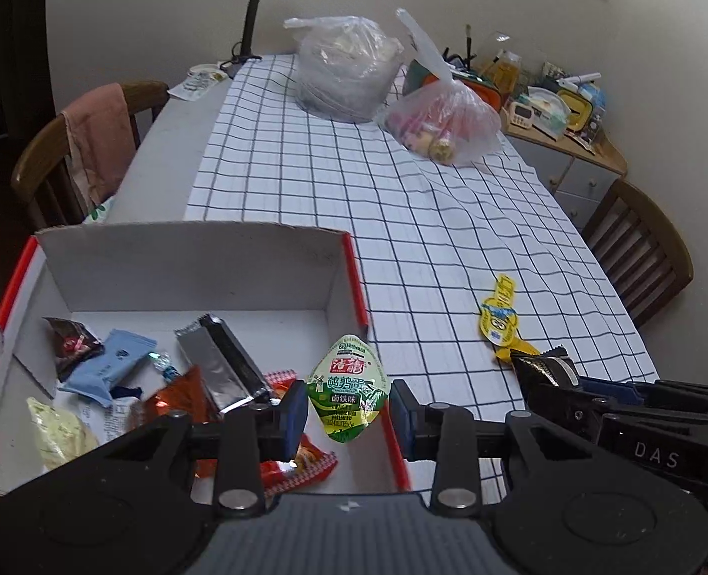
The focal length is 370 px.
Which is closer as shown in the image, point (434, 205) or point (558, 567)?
point (558, 567)

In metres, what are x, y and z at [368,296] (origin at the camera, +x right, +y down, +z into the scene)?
(0.016, 0.010, 0.407)

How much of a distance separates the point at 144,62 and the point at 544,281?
1101 millimetres

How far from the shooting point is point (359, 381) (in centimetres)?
14.4

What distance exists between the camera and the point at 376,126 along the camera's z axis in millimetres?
687

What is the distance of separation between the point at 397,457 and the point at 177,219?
1.222 feet

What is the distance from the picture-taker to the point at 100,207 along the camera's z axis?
643mm

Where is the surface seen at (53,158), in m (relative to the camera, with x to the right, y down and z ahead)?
(-0.547, -0.241, 0.485)

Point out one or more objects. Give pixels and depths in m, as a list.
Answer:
- red-edged box (348,267): 0.284 m
- green packet (349,389): 0.142 m

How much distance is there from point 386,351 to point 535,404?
198mm

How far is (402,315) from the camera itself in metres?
0.400

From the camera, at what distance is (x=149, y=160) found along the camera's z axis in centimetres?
48.4

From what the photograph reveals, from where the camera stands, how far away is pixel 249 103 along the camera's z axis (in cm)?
64.8

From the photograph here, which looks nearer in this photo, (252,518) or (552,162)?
(252,518)

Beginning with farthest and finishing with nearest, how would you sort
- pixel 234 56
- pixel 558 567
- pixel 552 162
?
pixel 552 162, pixel 234 56, pixel 558 567

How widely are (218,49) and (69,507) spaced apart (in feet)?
3.563

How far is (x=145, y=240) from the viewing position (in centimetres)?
26.7

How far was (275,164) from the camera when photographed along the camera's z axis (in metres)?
0.532
